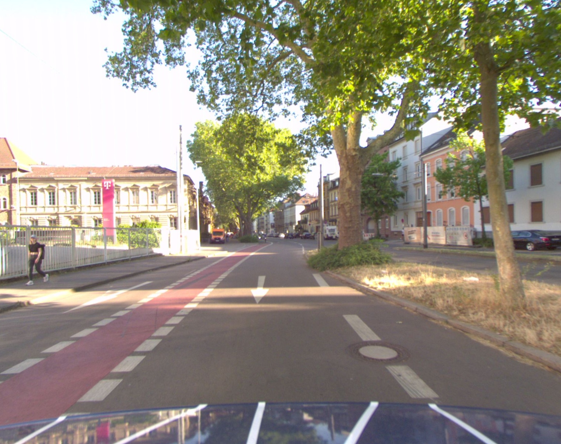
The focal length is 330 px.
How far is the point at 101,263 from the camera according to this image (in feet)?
53.5

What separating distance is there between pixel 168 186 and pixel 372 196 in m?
30.0

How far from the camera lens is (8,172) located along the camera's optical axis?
45.9 m

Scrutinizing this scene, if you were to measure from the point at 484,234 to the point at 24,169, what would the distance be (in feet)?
191

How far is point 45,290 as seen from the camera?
10044mm

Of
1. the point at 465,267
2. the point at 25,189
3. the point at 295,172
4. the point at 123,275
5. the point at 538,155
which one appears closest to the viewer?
the point at 123,275

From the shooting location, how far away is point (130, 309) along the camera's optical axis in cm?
763

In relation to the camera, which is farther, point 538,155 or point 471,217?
point 471,217

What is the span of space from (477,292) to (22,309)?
1066 centimetres

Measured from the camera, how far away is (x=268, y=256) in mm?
23356

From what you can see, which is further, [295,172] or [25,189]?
[25,189]

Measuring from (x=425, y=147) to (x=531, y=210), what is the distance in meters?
18.5

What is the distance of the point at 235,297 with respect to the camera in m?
8.71

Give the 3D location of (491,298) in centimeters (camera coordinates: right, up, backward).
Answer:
(390, -143, -638)

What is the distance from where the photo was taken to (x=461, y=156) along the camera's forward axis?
130 feet

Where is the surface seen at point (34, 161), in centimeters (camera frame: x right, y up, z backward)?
(-4119, 999, -5350)

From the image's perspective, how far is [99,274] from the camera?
13902mm

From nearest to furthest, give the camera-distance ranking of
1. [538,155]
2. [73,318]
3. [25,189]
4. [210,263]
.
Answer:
[73,318], [210,263], [538,155], [25,189]

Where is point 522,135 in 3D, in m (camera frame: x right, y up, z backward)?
(25.31, 8.95, -37.05)

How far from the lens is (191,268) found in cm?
1704

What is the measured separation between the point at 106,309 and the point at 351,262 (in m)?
8.11

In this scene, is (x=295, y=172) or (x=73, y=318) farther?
(x=295, y=172)

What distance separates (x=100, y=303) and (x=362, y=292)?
691 cm
